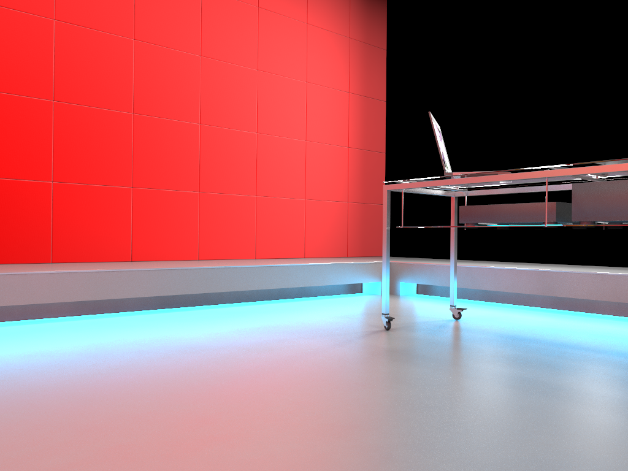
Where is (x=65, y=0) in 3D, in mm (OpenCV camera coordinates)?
(-1549, -1461, 3387)

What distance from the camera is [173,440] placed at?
1136 millimetres

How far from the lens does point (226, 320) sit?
2.77 metres

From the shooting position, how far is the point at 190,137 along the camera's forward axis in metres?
3.94

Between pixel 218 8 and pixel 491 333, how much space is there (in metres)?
3.10

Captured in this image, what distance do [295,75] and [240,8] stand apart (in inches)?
27.1

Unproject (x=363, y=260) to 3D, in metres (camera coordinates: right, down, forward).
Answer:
(0.39, 0.20, 4.20)

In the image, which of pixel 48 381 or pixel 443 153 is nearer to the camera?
pixel 48 381

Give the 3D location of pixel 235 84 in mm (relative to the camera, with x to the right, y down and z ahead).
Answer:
(-602, -1158, 4184)

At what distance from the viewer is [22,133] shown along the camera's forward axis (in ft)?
10.6

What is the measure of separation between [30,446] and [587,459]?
3.61 feet

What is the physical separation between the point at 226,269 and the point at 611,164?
210cm

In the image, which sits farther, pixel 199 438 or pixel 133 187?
pixel 133 187

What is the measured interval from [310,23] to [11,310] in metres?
3.28

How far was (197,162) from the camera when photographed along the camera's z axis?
3.98 meters

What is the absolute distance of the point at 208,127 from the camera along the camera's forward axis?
403 centimetres

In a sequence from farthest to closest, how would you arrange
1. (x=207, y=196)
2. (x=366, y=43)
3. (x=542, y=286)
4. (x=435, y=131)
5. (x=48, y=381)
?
(x=366, y=43), (x=207, y=196), (x=542, y=286), (x=435, y=131), (x=48, y=381)

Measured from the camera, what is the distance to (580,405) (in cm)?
140

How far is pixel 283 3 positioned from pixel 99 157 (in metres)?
2.04

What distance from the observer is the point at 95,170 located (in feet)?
11.5

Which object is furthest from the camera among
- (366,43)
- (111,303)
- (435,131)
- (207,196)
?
(366,43)

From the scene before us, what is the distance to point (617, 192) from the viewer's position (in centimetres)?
190

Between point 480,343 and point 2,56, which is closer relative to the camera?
point 480,343
